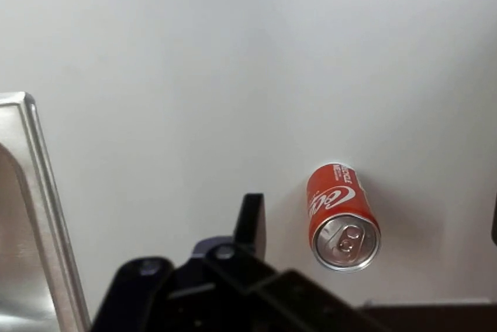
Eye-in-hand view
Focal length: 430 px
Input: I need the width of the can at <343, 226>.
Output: 2 inches
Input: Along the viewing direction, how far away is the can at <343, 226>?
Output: 13 inches
